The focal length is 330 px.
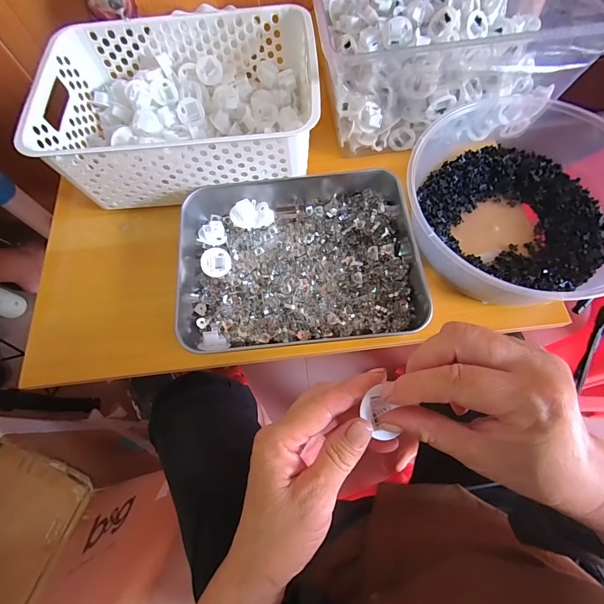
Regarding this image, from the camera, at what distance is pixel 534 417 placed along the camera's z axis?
152 mm

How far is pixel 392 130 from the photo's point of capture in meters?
0.430

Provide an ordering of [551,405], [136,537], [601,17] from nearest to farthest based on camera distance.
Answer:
[551,405]
[601,17]
[136,537]

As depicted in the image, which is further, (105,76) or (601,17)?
(105,76)

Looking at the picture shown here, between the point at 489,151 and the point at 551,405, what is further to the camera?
the point at 489,151

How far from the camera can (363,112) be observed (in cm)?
39.2

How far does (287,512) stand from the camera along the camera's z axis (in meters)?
0.178

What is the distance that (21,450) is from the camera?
387 mm

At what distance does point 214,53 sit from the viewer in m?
0.434

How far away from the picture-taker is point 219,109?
1.414 feet

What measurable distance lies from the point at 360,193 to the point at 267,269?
15.1 centimetres

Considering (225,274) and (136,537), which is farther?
(136,537)

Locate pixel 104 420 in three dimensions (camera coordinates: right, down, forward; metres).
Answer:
(-0.378, 0.226, 0.640)

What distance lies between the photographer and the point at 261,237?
0.412m

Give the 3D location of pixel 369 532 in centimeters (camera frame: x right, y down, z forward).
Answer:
(6.0, 20.2, 29.2)

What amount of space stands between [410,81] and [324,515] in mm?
434

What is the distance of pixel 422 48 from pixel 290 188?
0.707ft

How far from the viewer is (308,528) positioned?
0.177 metres

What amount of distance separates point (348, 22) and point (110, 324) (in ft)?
1.563

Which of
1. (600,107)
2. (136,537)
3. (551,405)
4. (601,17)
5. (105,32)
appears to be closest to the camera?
(551,405)

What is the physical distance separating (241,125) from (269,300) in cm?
25.4

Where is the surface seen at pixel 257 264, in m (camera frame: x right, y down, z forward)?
(-0.053, -0.046, 0.400)

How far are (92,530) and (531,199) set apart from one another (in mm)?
664
